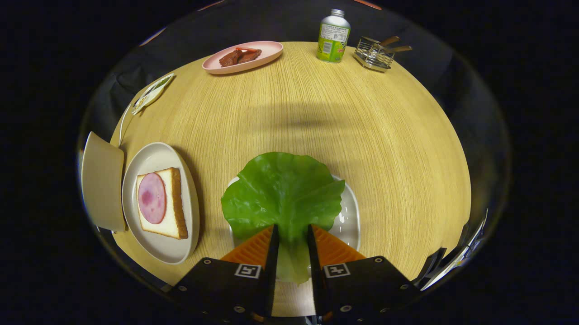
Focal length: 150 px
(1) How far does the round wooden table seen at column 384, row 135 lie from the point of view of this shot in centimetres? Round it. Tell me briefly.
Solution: Close to 18 centimeters.
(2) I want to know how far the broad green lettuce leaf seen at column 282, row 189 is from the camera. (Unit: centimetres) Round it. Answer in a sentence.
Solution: I'd estimate 14 centimeters.
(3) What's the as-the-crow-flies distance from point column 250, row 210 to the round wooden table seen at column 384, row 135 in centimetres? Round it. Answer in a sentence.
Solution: The distance is about 21 centimeters.
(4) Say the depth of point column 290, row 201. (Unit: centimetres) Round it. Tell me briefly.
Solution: 14 centimeters, roughly.
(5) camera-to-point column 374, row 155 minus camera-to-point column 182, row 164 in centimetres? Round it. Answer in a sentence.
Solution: That's about 3 centimeters.
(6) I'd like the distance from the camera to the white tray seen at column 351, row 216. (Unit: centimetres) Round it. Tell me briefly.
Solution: Somewhere near 15 centimeters.
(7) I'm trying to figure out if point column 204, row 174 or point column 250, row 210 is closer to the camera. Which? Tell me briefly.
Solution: Point column 250, row 210, it seems.
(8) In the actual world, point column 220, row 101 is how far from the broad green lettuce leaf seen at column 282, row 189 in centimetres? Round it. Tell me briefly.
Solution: 20 centimeters
